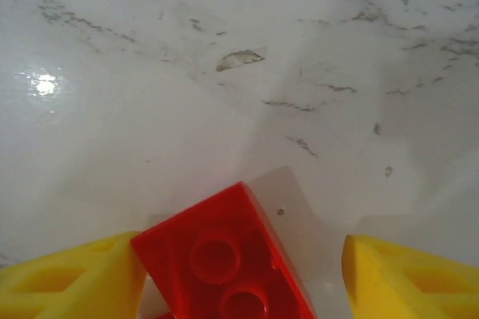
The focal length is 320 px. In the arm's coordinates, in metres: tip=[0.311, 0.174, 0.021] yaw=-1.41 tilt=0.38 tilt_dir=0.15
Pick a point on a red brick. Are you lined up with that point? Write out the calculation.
Red brick: pixel (227, 258)
Spot straight below the gripper: (245, 250)
Gap right in the picture ≈ -0.004 m
Gap up in the picture ≈ 0.002 m
Picture right, in the arm's axes = (cos(yaw), sin(yaw)) = (cos(-1.41), sin(-1.41)) = (0.160, -0.987)
Picture up, in the arm's axes = (-sin(yaw), cos(yaw)) = (0.987, 0.160)
Move = gap right * picture right + gap up * picture up = -0.004 * (0.160, -0.987) + 0.002 * (0.987, 0.160) = (0.001, 0.004) m
New position = tip + move = (0.311, 0.174) + (0.001, 0.004) = (0.312, 0.178) m
Length of the move = sqrt(0.001^2 + 0.004^2) = 0.004 m
Lined up (within 0.02 m)? 0.004 < 0.02, so yes
